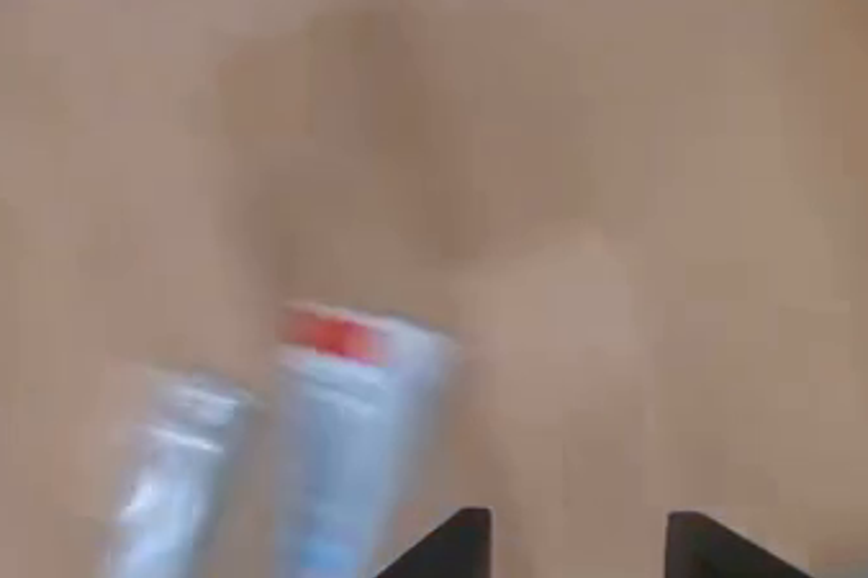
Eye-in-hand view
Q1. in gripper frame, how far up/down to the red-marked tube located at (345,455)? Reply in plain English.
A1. For the arm to point straight at the red-marked tube located at (345,455), its up/down shift in the gripper frame is 0.030 metres down.

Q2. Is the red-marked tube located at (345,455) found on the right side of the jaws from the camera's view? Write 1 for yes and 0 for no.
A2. 0

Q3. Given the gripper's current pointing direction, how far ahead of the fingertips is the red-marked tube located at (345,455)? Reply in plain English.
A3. The axial distance from the jaws to the red-marked tube located at (345,455) is 0.090 metres.

